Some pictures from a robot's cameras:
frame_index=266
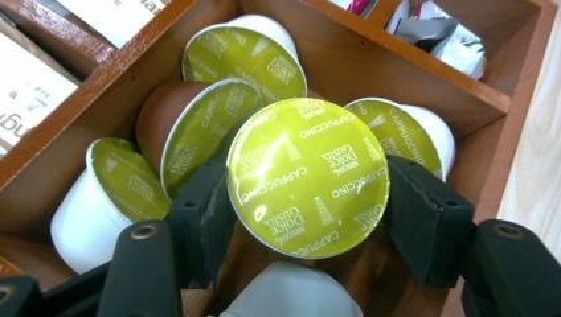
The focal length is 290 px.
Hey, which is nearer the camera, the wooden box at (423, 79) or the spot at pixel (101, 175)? spot at pixel (101, 175)
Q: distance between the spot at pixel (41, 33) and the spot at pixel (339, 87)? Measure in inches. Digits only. 4.7
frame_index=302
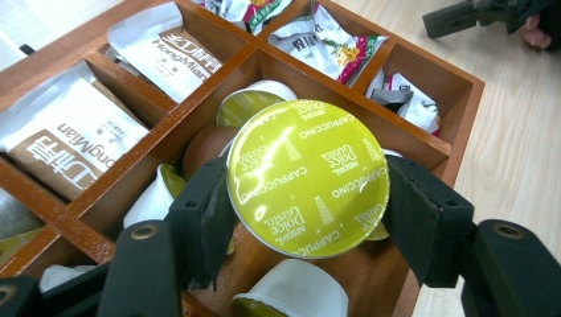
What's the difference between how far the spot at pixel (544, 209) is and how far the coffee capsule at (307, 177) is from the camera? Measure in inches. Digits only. 4.4
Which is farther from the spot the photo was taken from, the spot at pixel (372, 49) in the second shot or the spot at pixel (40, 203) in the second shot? spot at pixel (372, 49) in the second shot
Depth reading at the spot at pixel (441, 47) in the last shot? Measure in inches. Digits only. 10.7
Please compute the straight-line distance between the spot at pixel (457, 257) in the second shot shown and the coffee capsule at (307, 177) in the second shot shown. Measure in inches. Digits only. 1.7
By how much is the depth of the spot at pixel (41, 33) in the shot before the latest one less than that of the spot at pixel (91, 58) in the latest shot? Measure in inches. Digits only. 1.7
